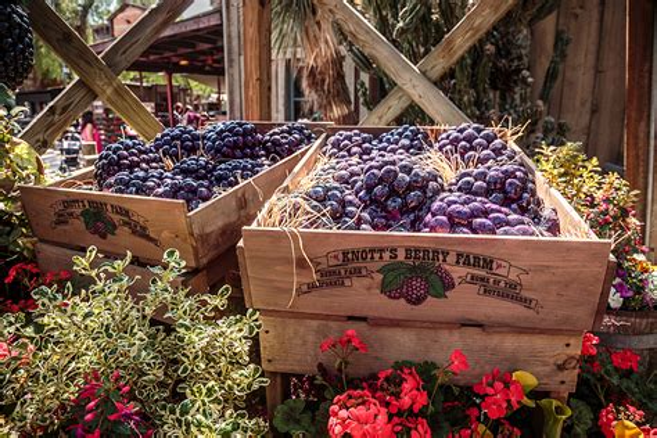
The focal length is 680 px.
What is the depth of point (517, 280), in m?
1.12
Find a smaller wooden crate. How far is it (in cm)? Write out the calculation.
Pixel: (422, 345)
Opposite edges: (261, 337), (577, 356)
Apparent span = sqrt((577 - 261)^2 + (356 - 337)^2) = 317 px
True span: about 55.4 cm
Depth = focal length * true span / apparent span = 680 * 55.4 / 317 = 118.8 cm
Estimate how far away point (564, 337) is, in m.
1.15
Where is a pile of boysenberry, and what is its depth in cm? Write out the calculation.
Pixel: (422, 185)
Opposite edges: (297, 193), (555, 212)
Apparent span = sqrt((555 - 297)^2 + (212 - 193)^2) = 259 px
True span: about 51.2 cm
Depth = focal length * true span / apparent span = 680 * 51.2 / 259 = 134.4 cm
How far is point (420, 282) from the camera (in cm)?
114.7
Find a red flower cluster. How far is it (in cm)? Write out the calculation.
Pixel: (401, 390)
Opposite edges: (377, 381), (427, 401)
Apparent span = sqrt((427 - 377)^2 + (401 - 381)^2) = 54 px
True span: about 8.7 cm
Depth = focal length * true span / apparent span = 680 * 8.7 / 54 = 109.6 cm
